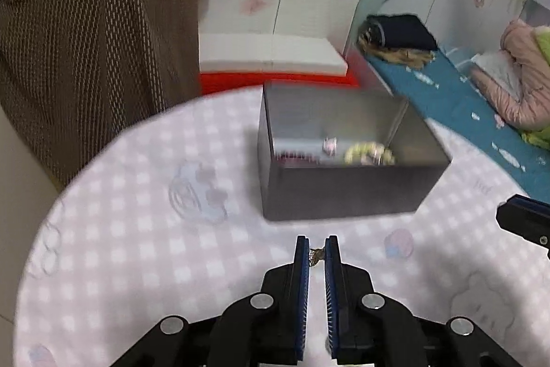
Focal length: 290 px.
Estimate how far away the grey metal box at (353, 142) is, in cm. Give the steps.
True size: about 11.4 cm
Opposite edges: (351, 88), (357, 216)
Size in the image = sqrt((357 - 351)^2 + (216 - 88)^2) = 128 px
Distance from the camera = focal length * true size / size in the image = 290 * 11.4 / 128 = 25.8 cm
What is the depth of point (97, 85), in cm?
45.5
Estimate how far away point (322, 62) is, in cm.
111.5
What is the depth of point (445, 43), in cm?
146.2
